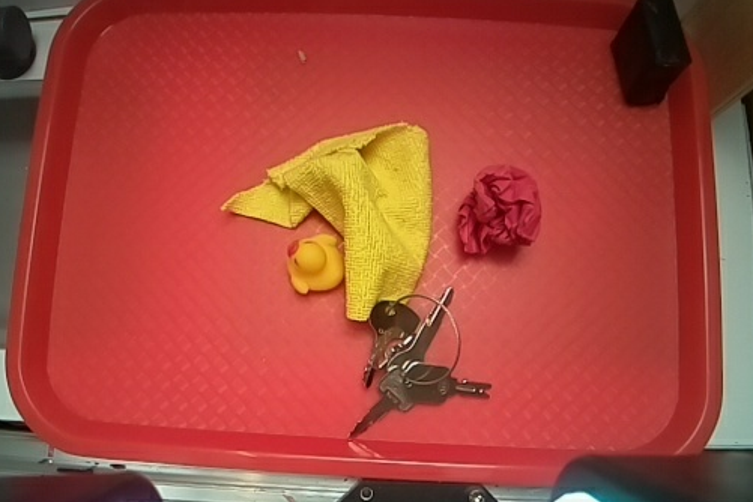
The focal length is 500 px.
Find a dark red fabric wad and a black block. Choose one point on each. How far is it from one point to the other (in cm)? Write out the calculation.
Dark red fabric wad: pixel (498, 209), depth ≈ 26.5 cm
Black block: pixel (648, 47), depth ≈ 26.7 cm
Gap in the image plane ≈ 13.4 cm
Depth gap = 26.7 − 26.5 = 0.2 cm
Distance = √(gap in the image plane² + depth gap²) = √(13.4² + 0.2²) = 13.4 cm
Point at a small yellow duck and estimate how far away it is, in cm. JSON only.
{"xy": [316, 263], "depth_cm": 27.1}
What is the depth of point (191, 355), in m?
0.293
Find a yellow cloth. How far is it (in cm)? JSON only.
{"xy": [370, 214], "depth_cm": 25.7}
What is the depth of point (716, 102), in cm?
28.1
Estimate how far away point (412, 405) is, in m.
0.283
